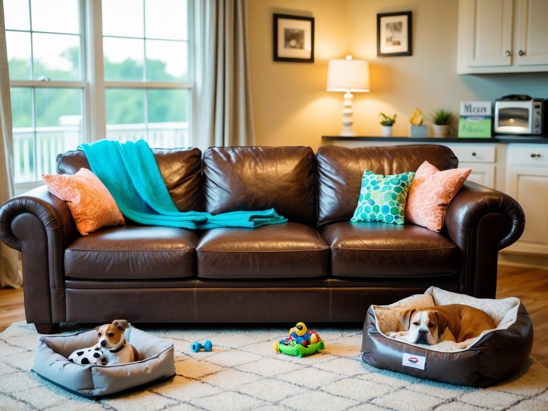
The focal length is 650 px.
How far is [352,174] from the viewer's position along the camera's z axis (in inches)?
146

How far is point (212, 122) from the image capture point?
489 cm

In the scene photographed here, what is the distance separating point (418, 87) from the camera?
5312 mm

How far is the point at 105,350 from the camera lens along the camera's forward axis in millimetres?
2482

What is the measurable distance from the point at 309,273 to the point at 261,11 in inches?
111

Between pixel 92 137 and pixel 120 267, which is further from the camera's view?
pixel 92 137

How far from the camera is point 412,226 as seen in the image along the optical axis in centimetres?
335

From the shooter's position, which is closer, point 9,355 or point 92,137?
point 9,355

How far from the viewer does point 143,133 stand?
15.7 ft

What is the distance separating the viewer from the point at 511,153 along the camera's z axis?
4.49 meters

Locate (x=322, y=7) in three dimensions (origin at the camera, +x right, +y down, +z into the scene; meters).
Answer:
(0.40, -1.66, 5.40)

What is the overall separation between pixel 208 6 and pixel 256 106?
0.88 metres

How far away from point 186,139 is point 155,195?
1.46m

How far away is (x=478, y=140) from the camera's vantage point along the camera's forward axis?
15.1ft

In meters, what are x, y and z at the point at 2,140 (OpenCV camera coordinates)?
(-1.63, -0.39, 3.86)

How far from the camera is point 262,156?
380 centimetres

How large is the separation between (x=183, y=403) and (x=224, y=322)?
0.86 metres

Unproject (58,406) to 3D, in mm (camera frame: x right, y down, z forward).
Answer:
(-781, 726, 2334)

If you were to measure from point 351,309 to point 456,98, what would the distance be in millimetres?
2722

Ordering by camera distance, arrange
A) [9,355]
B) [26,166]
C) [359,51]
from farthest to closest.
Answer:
[359,51] → [26,166] → [9,355]

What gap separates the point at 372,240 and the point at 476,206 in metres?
0.51

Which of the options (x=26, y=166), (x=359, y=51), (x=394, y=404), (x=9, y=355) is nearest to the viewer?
(x=394, y=404)

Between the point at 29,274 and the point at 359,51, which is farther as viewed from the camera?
the point at 359,51
